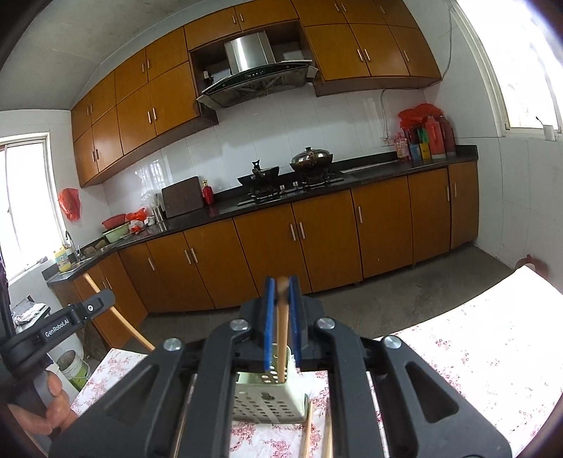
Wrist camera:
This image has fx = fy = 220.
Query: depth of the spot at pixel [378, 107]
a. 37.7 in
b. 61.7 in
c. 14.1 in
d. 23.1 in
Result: b. 61.7 in
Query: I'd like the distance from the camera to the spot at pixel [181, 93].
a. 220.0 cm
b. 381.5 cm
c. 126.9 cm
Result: c. 126.9 cm
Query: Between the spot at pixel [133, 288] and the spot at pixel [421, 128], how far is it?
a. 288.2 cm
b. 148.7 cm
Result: a. 288.2 cm
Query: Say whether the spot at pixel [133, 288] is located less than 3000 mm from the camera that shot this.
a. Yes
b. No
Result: a. Yes
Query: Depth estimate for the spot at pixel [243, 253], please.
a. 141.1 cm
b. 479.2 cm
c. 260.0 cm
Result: a. 141.1 cm
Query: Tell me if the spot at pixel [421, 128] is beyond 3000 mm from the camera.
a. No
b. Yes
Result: a. No
